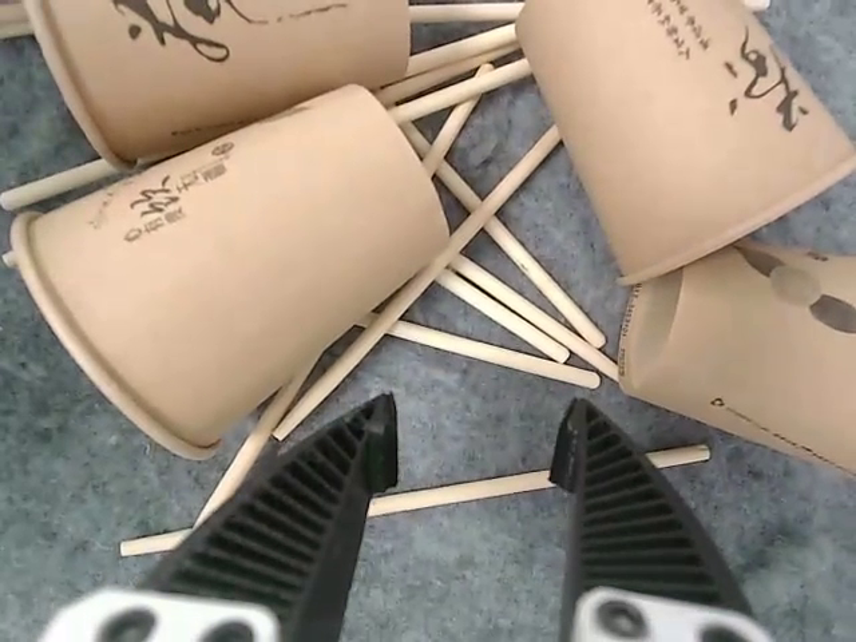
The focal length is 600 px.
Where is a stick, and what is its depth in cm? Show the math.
Pixel: (471, 270)
Endpoints: (455, 259), (617, 372)
Size in pixels = √((617 − 455)² + (372 − 259)²) = 198 px
Actual size ≈ 6.8 cm
Distance = focal length × actual size ÷ size in pixels = 600 × 6.8 ÷ 198 = 20.6 cm
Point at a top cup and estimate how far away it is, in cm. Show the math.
Pixel: (158, 76)
Endpoints: (58, 82), (385, 82)
Size in pixels = 385 − 58 = 327 px
Actual size ≈ 8.8 cm
Distance = focal length × actual size ÷ size in pixels = 600 × 8.8 ÷ 327 = 16.1 cm
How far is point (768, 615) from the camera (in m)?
0.207
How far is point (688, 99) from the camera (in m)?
0.155
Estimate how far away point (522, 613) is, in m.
0.199
